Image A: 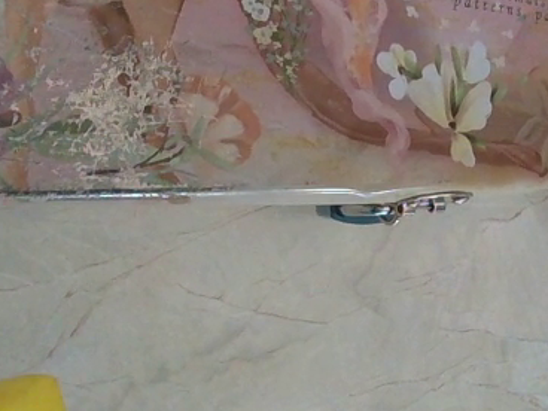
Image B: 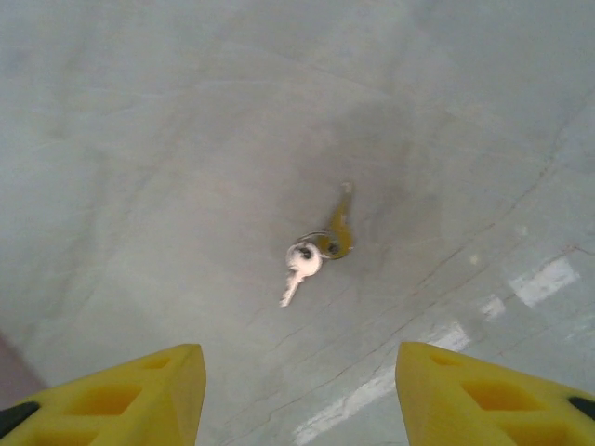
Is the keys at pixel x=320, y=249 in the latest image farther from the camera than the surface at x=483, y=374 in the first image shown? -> no
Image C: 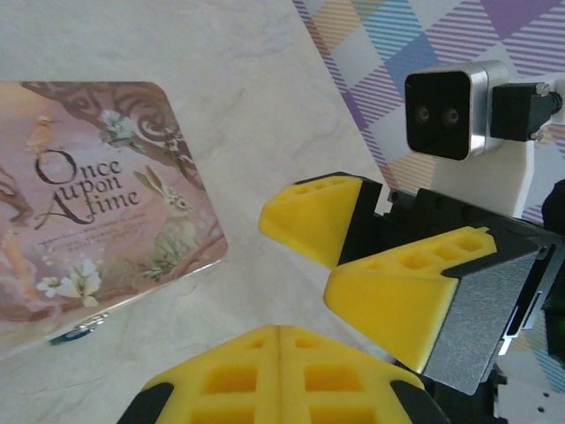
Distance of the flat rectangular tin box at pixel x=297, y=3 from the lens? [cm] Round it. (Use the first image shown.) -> 12 cm
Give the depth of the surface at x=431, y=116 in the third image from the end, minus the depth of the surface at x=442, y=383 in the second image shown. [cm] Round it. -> 7 cm
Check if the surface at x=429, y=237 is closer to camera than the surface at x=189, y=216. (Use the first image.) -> no
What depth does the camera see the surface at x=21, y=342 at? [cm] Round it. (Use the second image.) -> 19 cm
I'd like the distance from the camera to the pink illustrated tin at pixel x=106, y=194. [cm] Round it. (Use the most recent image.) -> 26 cm
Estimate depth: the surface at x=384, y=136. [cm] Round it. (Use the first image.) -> 13 cm
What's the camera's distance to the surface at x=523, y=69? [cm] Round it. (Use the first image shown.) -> 15 cm
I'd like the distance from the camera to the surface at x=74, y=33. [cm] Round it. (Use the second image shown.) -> 14 cm
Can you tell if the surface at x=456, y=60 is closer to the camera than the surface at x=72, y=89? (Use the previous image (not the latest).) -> yes
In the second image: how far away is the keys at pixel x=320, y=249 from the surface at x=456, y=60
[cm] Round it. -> 8 cm
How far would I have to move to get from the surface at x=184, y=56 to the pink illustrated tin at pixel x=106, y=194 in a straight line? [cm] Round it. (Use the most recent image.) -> 29 cm
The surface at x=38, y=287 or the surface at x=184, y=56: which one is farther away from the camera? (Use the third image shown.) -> the surface at x=184, y=56
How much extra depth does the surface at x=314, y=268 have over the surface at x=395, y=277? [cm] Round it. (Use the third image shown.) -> 38 cm
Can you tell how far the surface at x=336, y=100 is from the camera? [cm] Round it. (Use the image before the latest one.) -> 13 cm
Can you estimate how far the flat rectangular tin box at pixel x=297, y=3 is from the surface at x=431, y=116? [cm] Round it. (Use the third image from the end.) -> 4 cm
